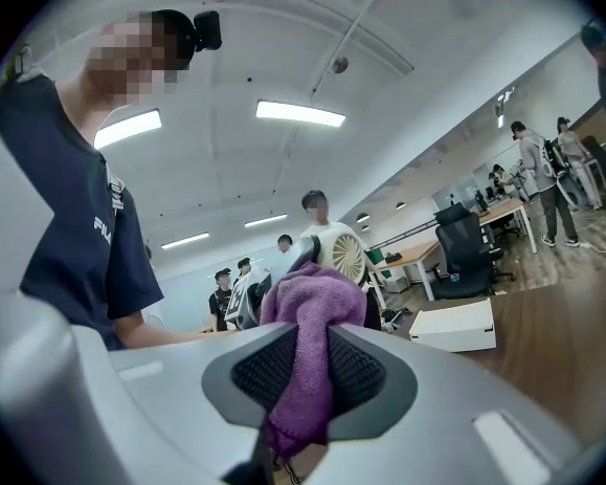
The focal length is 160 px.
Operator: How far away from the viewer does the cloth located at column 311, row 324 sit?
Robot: 9.6 cm
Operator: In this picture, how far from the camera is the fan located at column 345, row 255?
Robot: 15.6 cm
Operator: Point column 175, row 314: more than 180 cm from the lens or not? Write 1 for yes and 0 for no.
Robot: 1
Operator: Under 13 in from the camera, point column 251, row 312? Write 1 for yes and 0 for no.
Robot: 1
